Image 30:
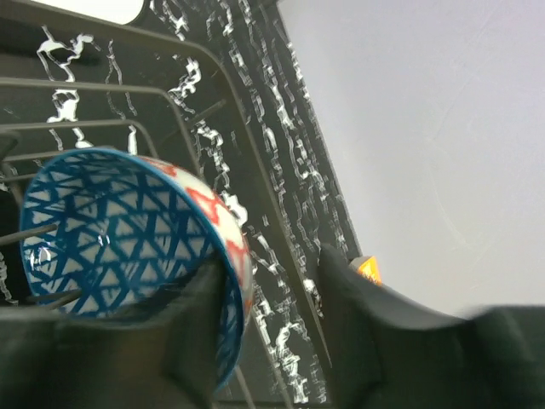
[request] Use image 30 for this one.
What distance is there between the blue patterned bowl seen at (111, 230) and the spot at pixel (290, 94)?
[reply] 0.391 metres
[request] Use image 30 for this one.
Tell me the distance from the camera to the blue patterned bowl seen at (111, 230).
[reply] 0.164 metres
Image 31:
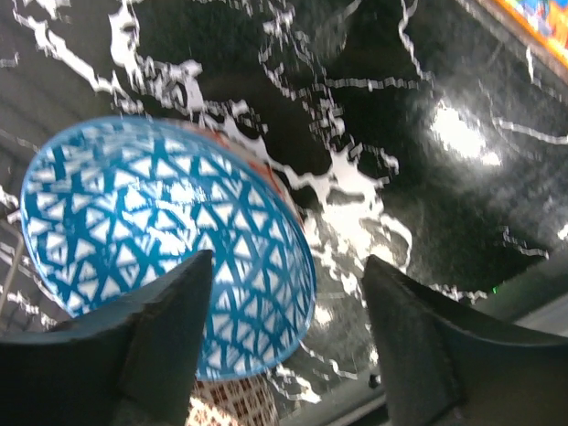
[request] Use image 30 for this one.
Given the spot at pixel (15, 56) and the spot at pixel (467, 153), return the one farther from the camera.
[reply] the spot at pixel (467, 153)
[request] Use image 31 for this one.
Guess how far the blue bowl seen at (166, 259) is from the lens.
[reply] 0.187 metres
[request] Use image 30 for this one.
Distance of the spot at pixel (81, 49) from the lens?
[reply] 0.245 metres
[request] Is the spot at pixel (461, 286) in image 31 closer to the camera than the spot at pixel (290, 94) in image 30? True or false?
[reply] true
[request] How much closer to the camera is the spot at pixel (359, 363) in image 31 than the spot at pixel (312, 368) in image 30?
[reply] 0.156 metres
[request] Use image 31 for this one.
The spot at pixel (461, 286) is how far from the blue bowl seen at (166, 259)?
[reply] 0.152 metres
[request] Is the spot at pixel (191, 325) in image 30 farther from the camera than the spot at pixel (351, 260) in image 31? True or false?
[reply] false
